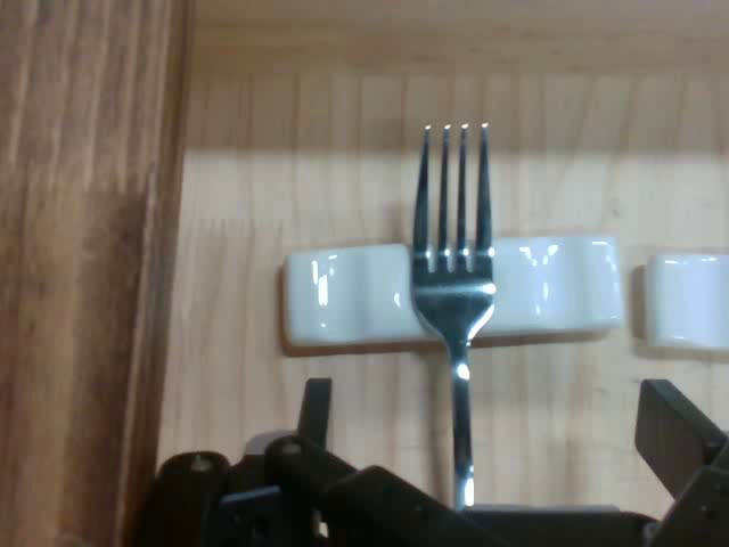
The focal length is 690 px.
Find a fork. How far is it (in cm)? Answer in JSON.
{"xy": [453, 290], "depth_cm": 22.5}
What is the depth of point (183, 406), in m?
0.232
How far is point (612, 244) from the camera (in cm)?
23.0
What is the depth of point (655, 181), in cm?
24.5
